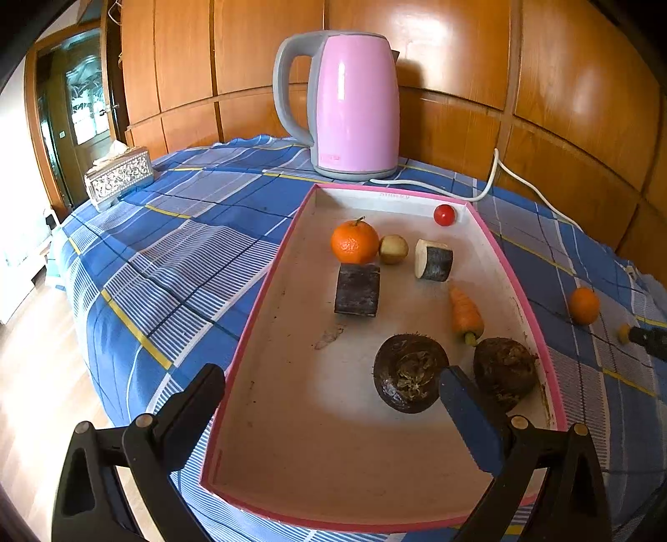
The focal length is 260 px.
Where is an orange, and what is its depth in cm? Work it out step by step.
Pixel: (355, 242)
Edges: (332, 249), (378, 236)
Size in pixels = sqrt((378 - 332)**2 + (249 - 236)**2) = 48 px
Real size ~ 3.9 cm
Depth = focal length * real size / size in pixels = 260 * 3.9 / 48 = 21.1 cm
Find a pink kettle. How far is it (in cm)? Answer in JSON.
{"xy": [350, 136], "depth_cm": 31.6}
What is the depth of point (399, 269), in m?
0.21
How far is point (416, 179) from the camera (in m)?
0.38
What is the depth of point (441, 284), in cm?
20.2
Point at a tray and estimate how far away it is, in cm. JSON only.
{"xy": [307, 447], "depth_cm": 11.6}
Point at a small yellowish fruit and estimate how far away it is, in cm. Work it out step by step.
Pixel: (394, 249)
Edges: (393, 234), (393, 264)
Size in pixels = 264 - 234 = 30 px
Real size ~ 2.5 cm
Depth = focal length * real size / size in pixels = 260 * 2.5 / 30 = 21.7 cm
